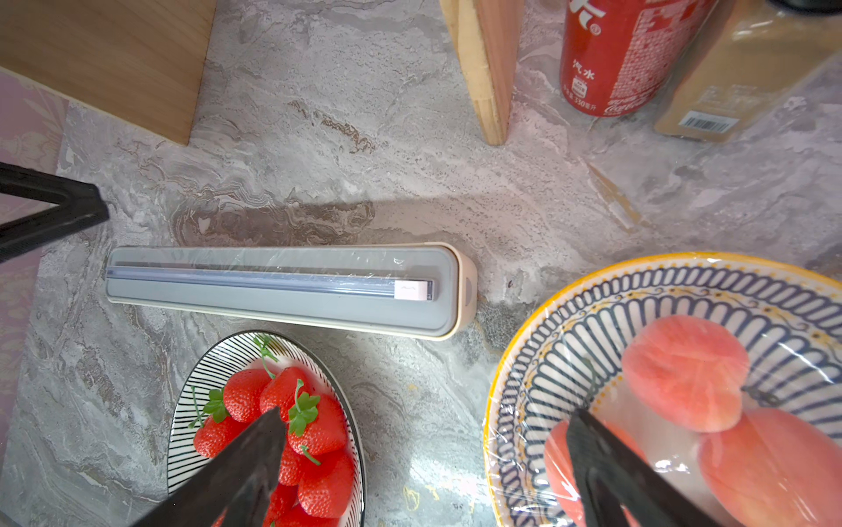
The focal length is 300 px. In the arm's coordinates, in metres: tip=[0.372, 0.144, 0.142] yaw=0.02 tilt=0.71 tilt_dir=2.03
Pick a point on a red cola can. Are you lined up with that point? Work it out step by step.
Red cola can: pixel (627, 39)
Where the gripper would land if it went straight down: (484, 363)
Error right in the picture ≈ 0.083 m
Error up in the picture ≈ 0.152 m
Picture right, in the arm's axes = (cos(yaw), sin(yaw)) = (cos(0.02), sin(0.02)) = (1.000, 0.020)
Picture up, in the arm's axes = (-sin(yaw), cos(yaw)) = (-0.020, 1.000)
Move = error right * picture right + error up * picture up = 0.083 * (1.000, 0.020) + 0.152 * (-0.020, 1.000) = (0.080, 0.154) m
Goal = tip + move = (0.372, 0.144) + (0.080, 0.154) = (0.452, 0.298) m
Length of the move = sqrt(0.080^2 + 0.154^2) = 0.174 m
Lined up (within 0.02 m)? 0.174 >= 0.02, so no
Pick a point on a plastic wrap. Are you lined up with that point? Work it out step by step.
Plastic wrap: pixel (691, 344)
Where the gripper would land if it went straight down: (484, 363)
Error right in the picture ≈ 0.102 m
Error up in the picture ≈ 0.021 m
Picture right, in the arm's axes = (cos(yaw), sin(yaw)) = (cos(0.02), sin(0.02)) = (1.000, 0.020)
Picture up, in the arm's axes = (-sin(yaw), cos(yaw)) = (-0.020, 1.000)
Move = error right * picture right + error up * picture up = 0.102 * (1.000, 0.020) + 0.021 * (-0.020, 1.000) = (0.102, 0.023) m
Goal = tip + move = (0.372, 0.144) + (0.102, 0.023) = (0.474, 0.167) m
Length of the move = sqrt(0.102^2 + 0.023^2) = 0.105 m
Lined up (within 0.02 m)? 0.105 >= 0.02, so no
